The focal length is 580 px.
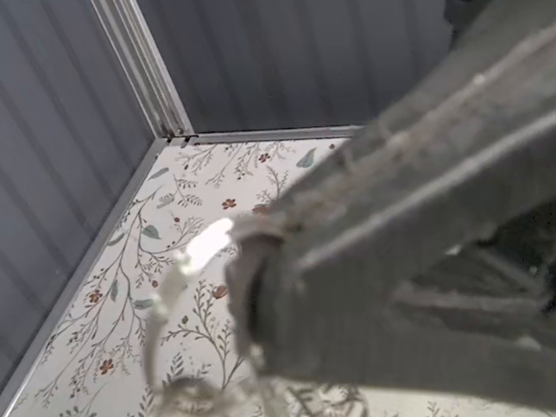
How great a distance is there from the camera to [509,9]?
87 millimetres

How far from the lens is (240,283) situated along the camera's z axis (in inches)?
2.54

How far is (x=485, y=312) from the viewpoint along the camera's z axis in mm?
86

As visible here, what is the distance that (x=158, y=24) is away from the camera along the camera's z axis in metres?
0.734

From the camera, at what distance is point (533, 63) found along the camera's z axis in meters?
0.074

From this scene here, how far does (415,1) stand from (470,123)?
594 mm

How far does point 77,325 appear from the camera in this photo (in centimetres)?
58.2

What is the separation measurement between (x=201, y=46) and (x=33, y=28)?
21.1cm

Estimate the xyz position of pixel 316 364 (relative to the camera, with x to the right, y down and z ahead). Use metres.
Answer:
(0.004, 0.017, 0.068)

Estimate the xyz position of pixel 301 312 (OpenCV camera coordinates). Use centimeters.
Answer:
(0.2, 1.0, 6.3)

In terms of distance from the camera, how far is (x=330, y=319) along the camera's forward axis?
0.215 ft

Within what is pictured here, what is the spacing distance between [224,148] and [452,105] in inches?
26.04

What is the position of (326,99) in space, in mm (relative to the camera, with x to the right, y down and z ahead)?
(54, -125, 740)

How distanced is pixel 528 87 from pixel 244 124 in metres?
0.748

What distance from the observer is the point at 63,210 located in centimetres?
65.6

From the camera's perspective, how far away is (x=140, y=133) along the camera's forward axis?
0.790 meters
